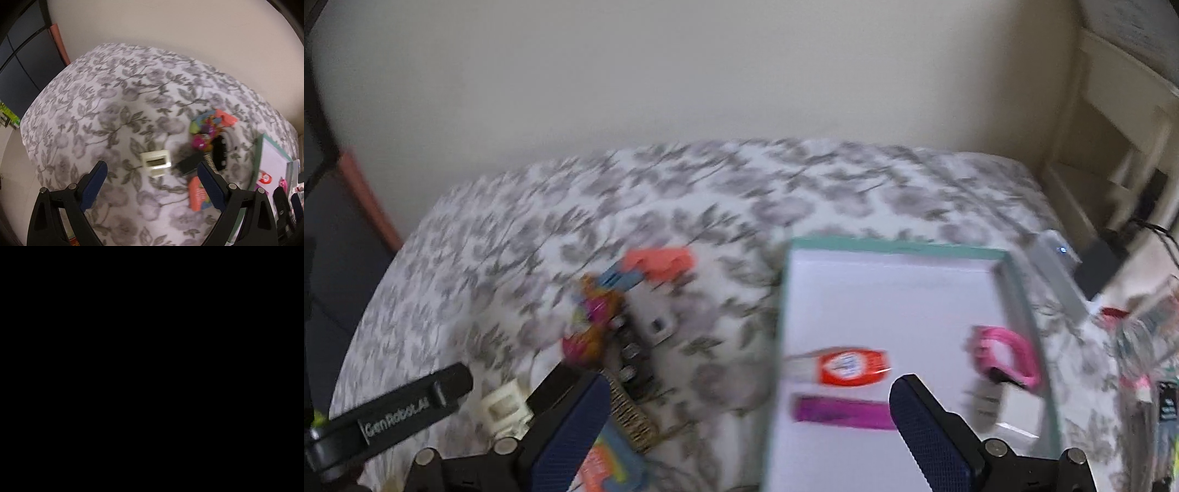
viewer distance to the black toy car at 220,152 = 20 cm.
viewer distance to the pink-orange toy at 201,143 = 20 cm.
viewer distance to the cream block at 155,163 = 21 cm.
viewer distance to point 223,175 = 20 cm.
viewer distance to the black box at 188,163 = 19 cm.
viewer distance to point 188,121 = 26 cm.
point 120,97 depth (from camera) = 31 cm.
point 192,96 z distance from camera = 30 cm.
